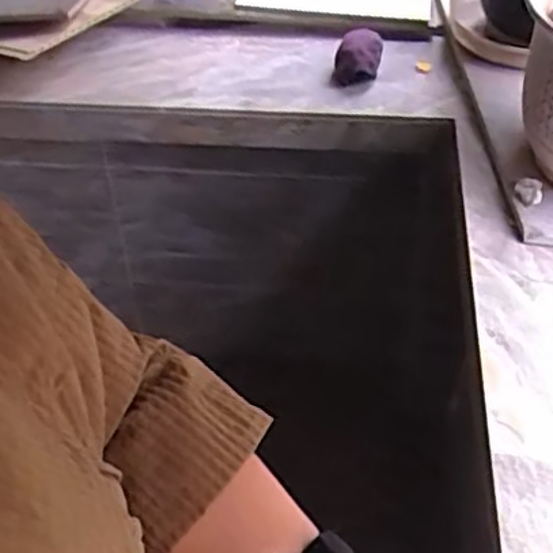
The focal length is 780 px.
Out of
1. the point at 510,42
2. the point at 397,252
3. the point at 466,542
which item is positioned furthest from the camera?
the point at 466,542

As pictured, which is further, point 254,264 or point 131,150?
point 254,264

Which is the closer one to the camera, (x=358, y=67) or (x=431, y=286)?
(x=358, y=67)

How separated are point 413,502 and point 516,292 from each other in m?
0.91

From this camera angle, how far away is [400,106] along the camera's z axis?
1160mm

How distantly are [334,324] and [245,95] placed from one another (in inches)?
23.46

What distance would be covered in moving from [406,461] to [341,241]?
1.715ft

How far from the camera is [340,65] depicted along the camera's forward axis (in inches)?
49.37

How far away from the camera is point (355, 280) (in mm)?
1562

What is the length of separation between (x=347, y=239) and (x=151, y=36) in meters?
0.51

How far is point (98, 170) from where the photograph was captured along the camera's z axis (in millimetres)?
1413

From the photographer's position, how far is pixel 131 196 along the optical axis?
151.7cm

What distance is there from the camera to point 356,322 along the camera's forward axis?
64.02 inches

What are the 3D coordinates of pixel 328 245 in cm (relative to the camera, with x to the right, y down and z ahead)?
(10.1, -6.1, 152.3)

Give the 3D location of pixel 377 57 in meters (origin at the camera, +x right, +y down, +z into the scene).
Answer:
(0.155, -0.337, 1.206)

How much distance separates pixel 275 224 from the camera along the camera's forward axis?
4.936 ft

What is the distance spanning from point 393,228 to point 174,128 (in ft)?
1.48

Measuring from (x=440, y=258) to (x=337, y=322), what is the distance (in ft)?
1.01

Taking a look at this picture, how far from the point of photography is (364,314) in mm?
1606

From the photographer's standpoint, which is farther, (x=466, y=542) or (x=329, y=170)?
(x=466, y=542)

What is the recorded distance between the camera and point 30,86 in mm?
1331

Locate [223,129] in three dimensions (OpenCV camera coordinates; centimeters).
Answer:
(-8.1, -22.5, 120.3)

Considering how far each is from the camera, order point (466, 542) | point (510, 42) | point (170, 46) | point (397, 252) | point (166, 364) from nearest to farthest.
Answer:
1. point (166, 364)
2. point (510, 42)
3. point (170, 46)
4. point (397, 252)
5. point (466, 542)
